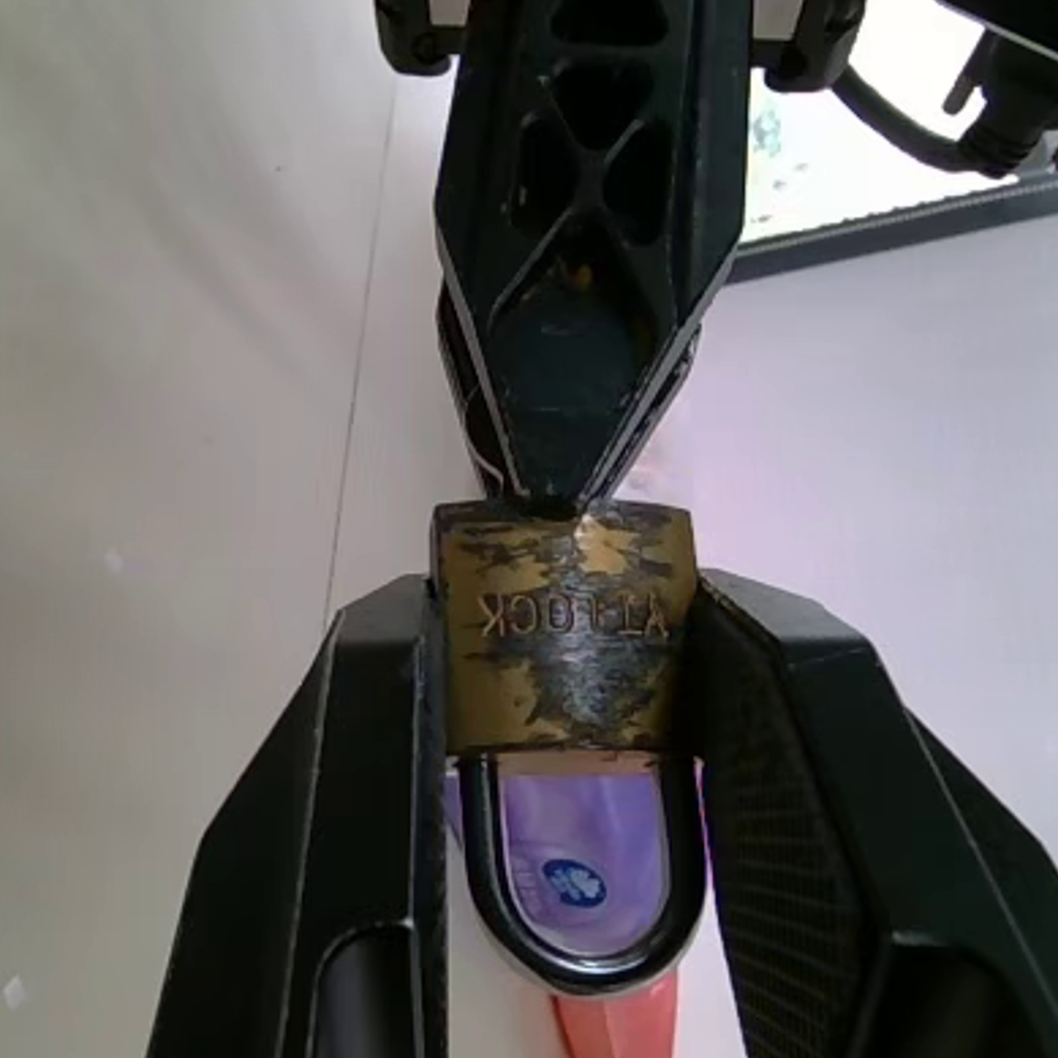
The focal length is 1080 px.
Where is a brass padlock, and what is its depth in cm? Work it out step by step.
Location: (569, 656)
Edge pixels: (563, 518), (576, 994)
Size in the image = √((576 - 563)² + (994 - 518)²) = 476 px
Physical size ≈ 4.2 cm
Distance from the camera = focal length × physical size / size in the image = 1080 × 4.2 / 476 = 9.5 cm
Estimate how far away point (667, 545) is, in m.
0.10
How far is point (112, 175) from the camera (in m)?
0.29
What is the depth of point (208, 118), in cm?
35.0
